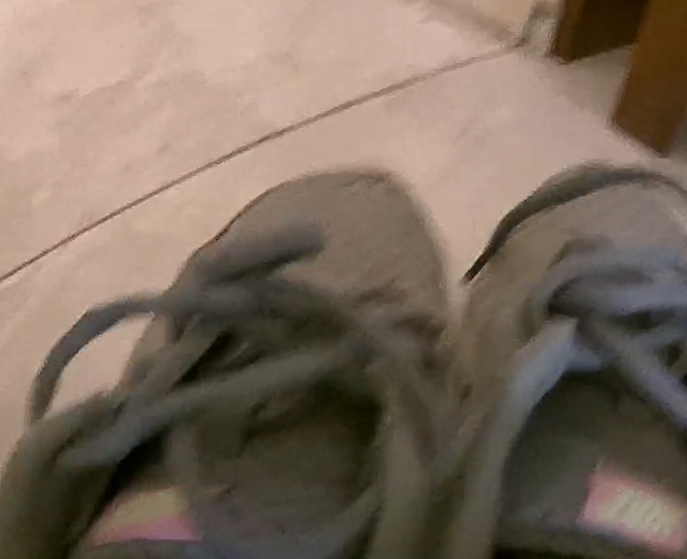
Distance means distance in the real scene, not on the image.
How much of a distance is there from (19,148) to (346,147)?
179mm

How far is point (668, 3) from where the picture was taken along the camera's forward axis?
26.7cm

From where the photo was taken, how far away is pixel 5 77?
385mm

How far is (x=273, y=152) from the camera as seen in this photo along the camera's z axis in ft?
1.053

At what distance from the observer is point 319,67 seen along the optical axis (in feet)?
1.233

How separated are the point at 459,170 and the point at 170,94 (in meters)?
0.167

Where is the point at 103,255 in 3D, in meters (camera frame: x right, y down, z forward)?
(-0.104, -0.013, 0.276)

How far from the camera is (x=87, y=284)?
0.265 m

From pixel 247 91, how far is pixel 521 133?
14.9 cm

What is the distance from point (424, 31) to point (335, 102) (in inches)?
4.09

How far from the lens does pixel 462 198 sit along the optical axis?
30.2 centimetres

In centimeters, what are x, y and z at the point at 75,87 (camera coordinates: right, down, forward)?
(-16.1, -12.1, 36.9)

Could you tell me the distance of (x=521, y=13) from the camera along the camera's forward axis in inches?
14.68

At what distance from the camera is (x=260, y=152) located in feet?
1.053

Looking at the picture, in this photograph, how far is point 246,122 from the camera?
0.339 m

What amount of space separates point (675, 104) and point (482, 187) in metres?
0.108

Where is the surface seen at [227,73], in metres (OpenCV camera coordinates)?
(-0.068, -0.122, 0.372)
